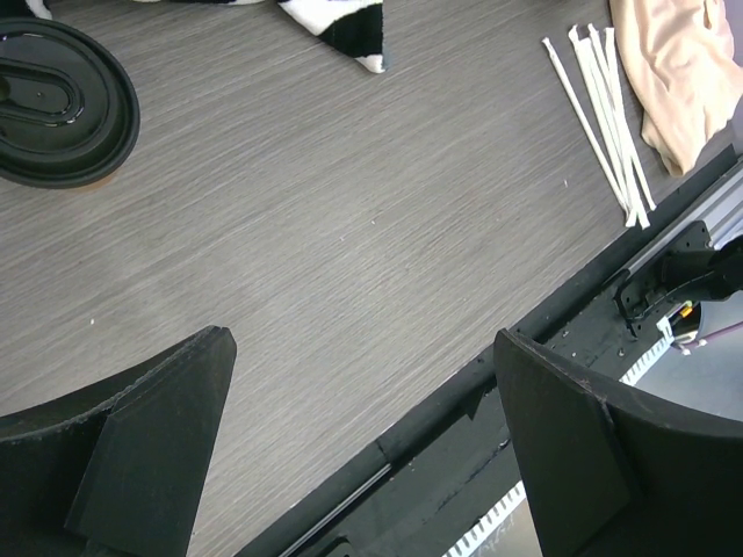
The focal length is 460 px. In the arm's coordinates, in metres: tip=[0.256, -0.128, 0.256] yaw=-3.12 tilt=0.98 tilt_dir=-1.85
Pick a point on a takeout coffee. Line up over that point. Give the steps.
Takeout coffee: at (57, 99)
Going straight down, the gripper lands at: (246, 315)
Gap right in the picture ~ -0.114 m
Gap up in the picture ~ 0.116 m
Picture right, in the arm's axes = (cos(yaw), sin(yaw)) = (cos(-3.12), sin(-3.12)) = (-1.000, -0.022)
Picture up, in the arm's axes = (-sin(yaw), cos(yaw)) = (0.022, -1.000)
Move = gap right * picture right + gap up * picture up = -0.114 * (-1.000, -0.022) + 0.116 * (0.022, -1.000) = (0.117, -0.113) m
Goal = tip + move = (0.256, -0.128) + (0.117, -0.113) = (0.373, -0.241) m
Distance to move = sqrt(0.117**2 + (-0.113)**2) = 0.163 m
Lined up to begin with (within 0.02 m)? 0.163 >= 0.02, so no
